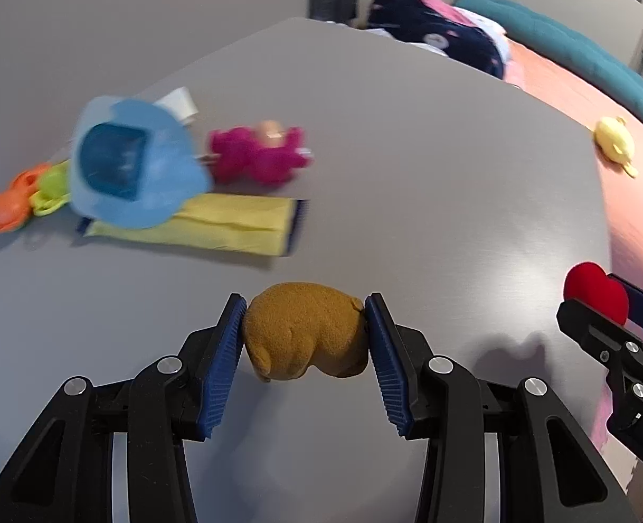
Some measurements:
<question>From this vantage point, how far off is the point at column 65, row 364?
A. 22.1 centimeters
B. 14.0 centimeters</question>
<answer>B</answer>
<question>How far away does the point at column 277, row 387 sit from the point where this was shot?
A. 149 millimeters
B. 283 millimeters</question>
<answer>A</answer>
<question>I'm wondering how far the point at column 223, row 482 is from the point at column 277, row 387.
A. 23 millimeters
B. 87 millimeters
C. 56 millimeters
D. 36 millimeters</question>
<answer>C</answer>
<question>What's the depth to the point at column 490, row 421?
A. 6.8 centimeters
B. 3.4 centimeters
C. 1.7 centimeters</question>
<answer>A</answer>
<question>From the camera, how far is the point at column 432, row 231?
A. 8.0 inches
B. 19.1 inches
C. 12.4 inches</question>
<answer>A</answer>
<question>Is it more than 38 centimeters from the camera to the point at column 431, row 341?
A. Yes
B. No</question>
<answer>B</answer>
